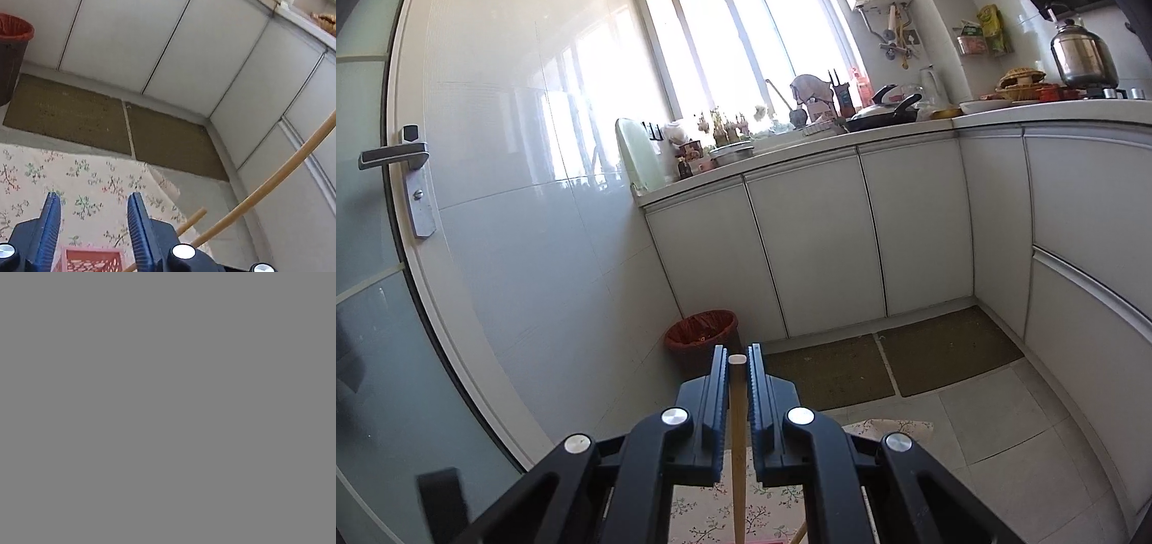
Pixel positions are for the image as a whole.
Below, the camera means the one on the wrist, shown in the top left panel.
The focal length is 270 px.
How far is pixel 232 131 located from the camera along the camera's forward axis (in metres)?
1.26

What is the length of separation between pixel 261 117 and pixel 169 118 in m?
0.49

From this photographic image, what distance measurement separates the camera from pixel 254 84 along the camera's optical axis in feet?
3.87

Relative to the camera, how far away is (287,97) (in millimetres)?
999

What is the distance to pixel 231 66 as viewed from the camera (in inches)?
49.60

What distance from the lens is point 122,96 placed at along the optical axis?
126.6cm

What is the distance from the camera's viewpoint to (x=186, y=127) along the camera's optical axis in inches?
55.10

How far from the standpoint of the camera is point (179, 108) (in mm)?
1375

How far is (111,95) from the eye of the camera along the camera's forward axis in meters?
1.25

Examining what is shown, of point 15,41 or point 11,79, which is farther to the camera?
point 11,79

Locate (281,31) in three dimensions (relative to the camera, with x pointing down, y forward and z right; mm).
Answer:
(-445, 1062, 530)

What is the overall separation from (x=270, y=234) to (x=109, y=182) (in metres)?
0.71

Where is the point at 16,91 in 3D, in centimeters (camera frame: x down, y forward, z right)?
(-18.7, 95.0, -60.1)

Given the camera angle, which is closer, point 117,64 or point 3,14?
point 3,14

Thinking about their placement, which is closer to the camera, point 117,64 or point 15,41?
point 15,41

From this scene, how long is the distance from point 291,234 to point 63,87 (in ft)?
3.62

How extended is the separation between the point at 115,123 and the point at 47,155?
67.5cm

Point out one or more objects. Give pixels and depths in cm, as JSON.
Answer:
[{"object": "pink crate", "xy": [91, 269], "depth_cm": 29.5}]
